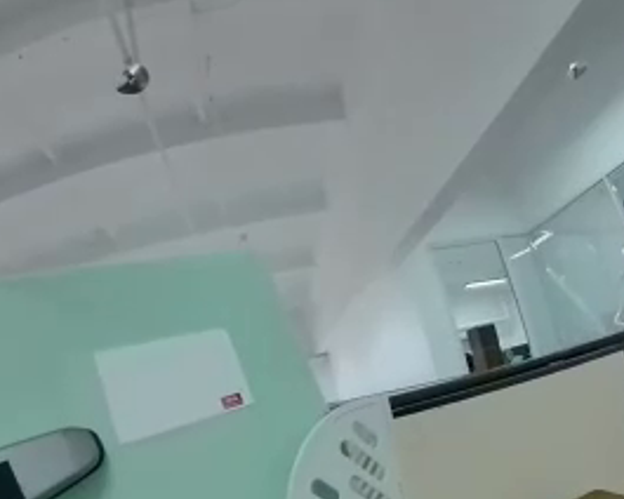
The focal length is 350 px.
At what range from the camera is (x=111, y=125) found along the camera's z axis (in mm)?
2983

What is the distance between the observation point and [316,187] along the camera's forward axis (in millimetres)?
4552

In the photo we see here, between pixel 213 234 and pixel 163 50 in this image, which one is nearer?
pixel 163 50

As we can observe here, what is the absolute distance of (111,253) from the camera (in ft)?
13.94

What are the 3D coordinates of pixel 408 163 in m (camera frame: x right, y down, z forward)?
(0.691, -0.636, 2.667)

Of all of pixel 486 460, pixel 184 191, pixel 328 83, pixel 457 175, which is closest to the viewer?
pixel 486 460

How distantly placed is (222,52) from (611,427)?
3178 millimetres

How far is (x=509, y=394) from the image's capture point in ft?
2.02

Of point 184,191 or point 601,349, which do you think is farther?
point 184,191

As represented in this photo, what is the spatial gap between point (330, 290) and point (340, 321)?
21.74 inches

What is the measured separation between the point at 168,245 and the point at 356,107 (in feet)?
9.24

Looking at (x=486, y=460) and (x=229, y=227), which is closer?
(x=486, y=460)

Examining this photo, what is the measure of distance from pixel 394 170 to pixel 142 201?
2636mm

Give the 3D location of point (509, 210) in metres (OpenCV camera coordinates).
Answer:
(2.065, -0.496, 3.683)

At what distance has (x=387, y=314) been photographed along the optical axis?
3895 mm

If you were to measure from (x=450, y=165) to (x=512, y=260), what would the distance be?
227.5 cm

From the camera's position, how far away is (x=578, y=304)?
331.5 centimetres

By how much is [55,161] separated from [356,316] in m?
3.92

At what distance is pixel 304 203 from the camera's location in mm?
4754

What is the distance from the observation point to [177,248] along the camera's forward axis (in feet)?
15.26

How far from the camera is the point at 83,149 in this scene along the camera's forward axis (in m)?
3.06

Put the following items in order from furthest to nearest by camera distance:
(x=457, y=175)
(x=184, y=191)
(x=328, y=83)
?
(x=184, y=191)
(x=328, y=83)
(x=457, y=175)

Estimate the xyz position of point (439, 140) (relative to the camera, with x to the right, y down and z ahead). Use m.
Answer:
(0.774, -0.697, 2.250)
